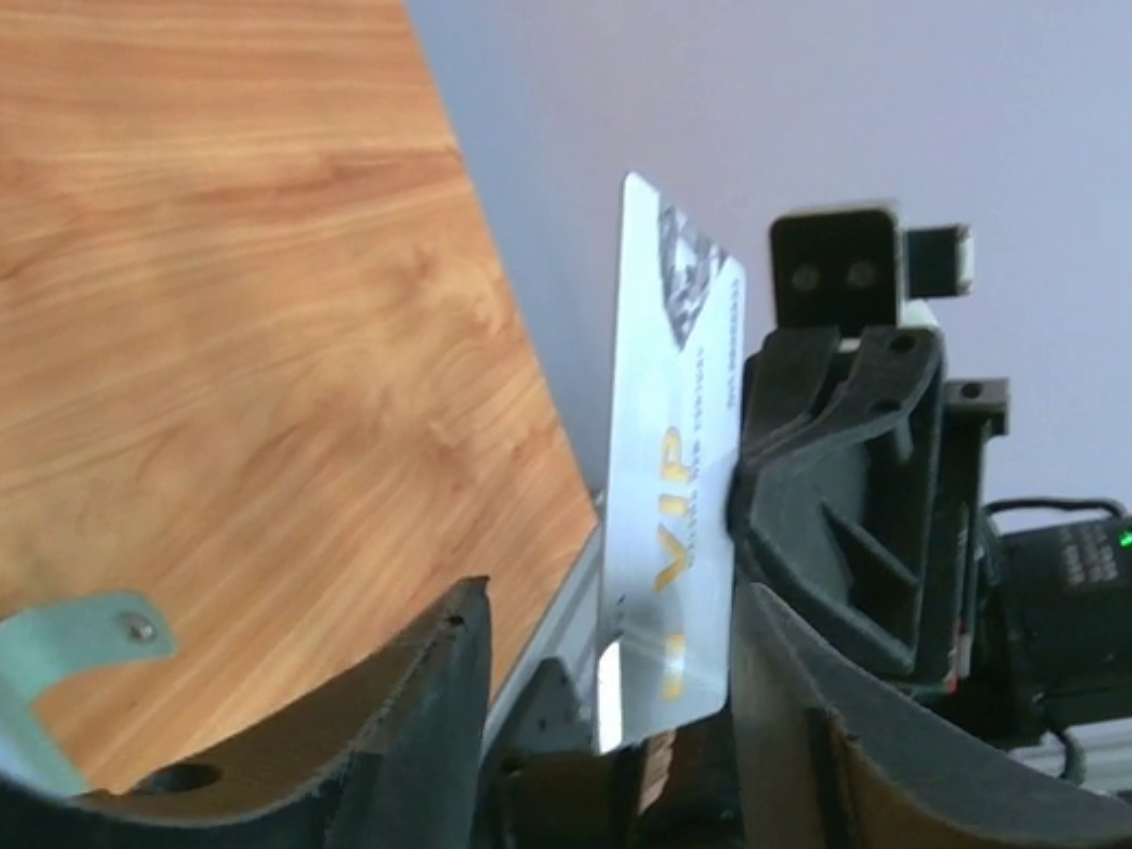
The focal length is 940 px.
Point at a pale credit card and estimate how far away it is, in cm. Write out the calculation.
Position in the image: (665, 555)
Edge pixels: (659, 730), (684, 215)
Apparent span = √((684 - 659)² + (730 - 215)²) = 516 px
Real span ≈ 8.5 cm
Distance from the camera = focal length · real span / apparent span = 940 · 8.5 / 516 = 15.5 cm
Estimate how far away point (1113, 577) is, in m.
0.292
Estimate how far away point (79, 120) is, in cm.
30.1
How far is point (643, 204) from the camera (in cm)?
14.2
